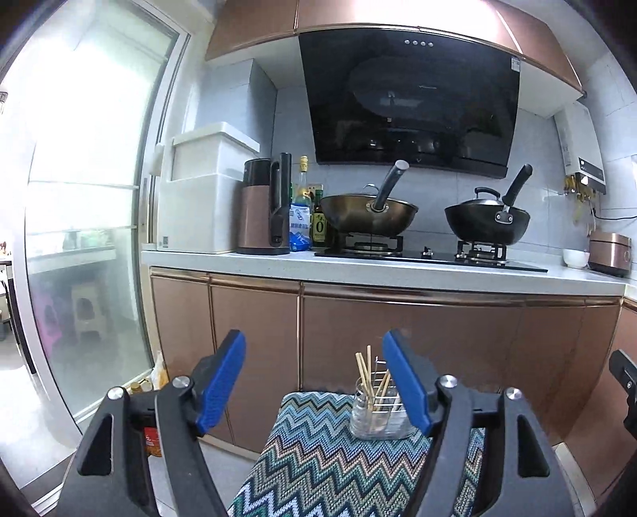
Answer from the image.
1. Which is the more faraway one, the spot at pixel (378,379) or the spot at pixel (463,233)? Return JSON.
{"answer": "spot at pixel (463,233)"}
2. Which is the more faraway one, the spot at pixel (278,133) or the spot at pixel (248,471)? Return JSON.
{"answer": "spot at pixel (278,133)"}
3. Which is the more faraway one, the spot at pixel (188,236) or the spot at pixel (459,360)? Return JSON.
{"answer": "spot at pixel (188,236)"}
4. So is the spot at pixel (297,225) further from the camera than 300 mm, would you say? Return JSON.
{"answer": true}
